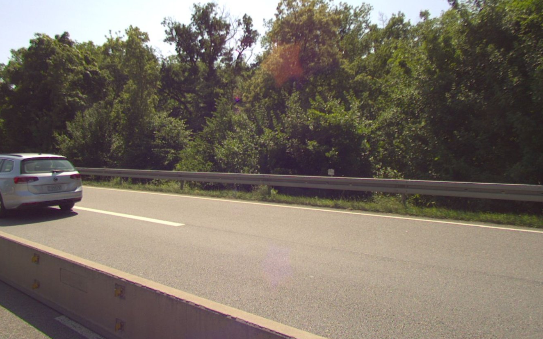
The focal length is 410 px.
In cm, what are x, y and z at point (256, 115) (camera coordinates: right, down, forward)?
(-61, -209, 1630)

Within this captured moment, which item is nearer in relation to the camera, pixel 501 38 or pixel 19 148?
pixel 501 38

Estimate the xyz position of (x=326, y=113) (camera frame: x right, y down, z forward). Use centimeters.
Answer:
(184, -187, 1422)

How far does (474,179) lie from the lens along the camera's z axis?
35.1ft

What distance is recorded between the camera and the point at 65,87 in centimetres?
2871

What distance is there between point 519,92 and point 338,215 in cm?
502

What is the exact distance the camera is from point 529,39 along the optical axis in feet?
39.3

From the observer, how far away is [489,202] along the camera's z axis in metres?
10.3

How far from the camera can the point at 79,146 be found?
23969 mm

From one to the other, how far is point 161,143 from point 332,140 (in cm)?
1208

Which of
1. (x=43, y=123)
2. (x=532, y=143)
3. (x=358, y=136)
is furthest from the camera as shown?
(x=43, y=123)

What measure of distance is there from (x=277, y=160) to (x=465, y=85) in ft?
21.6

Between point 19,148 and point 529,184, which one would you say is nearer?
point 529,184

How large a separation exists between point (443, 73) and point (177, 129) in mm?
16999

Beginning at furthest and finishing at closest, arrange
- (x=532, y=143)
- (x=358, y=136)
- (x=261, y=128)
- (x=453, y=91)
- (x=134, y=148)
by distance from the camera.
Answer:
(x=134, y=148), (x=261, y=128), (x=358, y=136), (x=453, y=91), (x=532, y=143)

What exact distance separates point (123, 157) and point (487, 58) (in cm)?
2321

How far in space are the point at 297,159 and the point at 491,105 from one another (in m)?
6.65

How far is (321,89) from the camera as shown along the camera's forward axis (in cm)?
2202

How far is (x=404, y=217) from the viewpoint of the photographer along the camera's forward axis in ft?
29.7

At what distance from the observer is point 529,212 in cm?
1034

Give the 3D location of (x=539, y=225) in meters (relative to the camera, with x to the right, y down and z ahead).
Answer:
(4.90, 0.98, 8.14)

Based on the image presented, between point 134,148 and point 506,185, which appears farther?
point 134,148

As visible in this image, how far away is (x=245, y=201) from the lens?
12.3 metres
